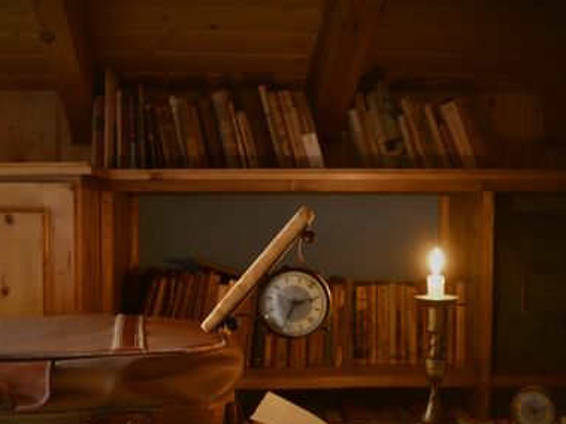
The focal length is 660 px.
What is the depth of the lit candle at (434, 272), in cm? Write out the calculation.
Edges: (436, 246), (435, 299)
Real size: about 11.5 cm
Apparent size = sqrt((436 - 435)^2 + (299 - 246)^2) = 53 px
Depth = focal length * real size / apparent size = 660 * 11.5 / 53 = 143.2 cm
